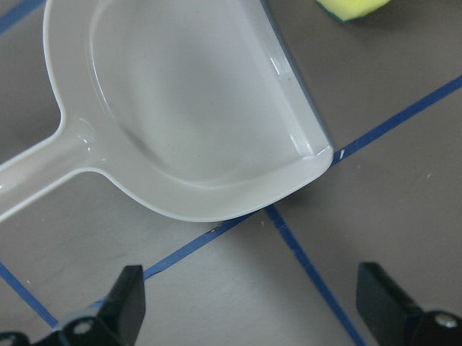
Suppose the picture is spun 180°: on which side of the sponge does the dustpan handle land, left or right? right
For the dustpan handle to switch to the other side of the gripper, must it move left or right in the camera's view? right
Moving sideways at a steady speed, the sponge would exit the picture slowest by heading which way, right or left? left
